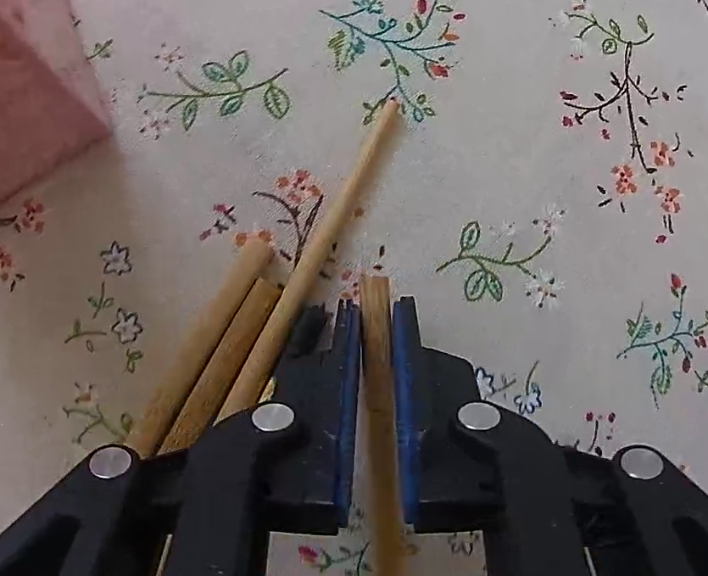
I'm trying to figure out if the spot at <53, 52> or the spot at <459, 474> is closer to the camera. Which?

The closer one is the spot at <459, 474>.

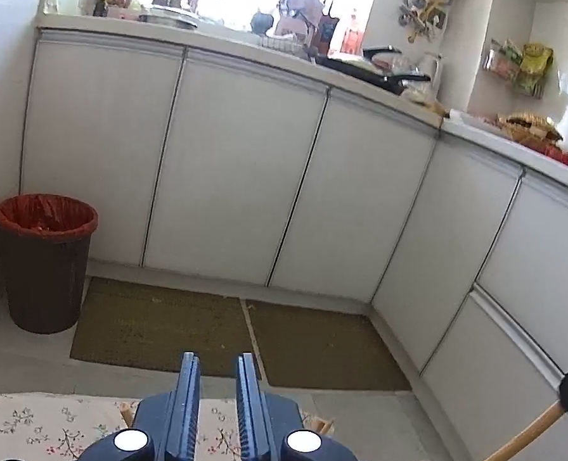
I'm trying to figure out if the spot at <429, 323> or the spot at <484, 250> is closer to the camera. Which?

The closer one is the spot at <484, 250>.

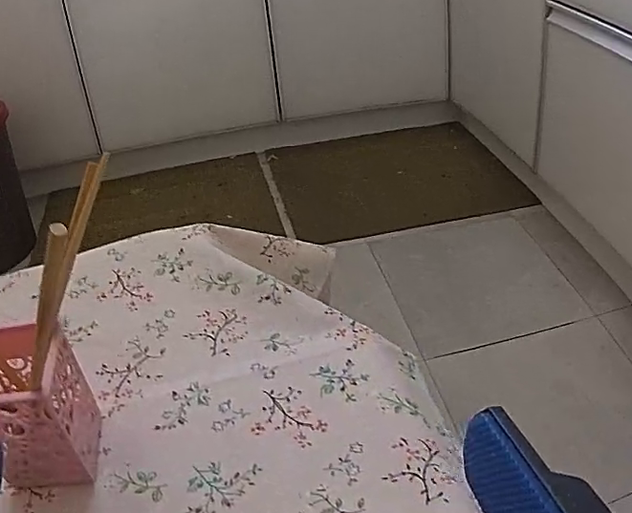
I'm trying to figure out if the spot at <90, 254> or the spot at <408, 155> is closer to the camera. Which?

The closer one is the spot at <90, 254>.

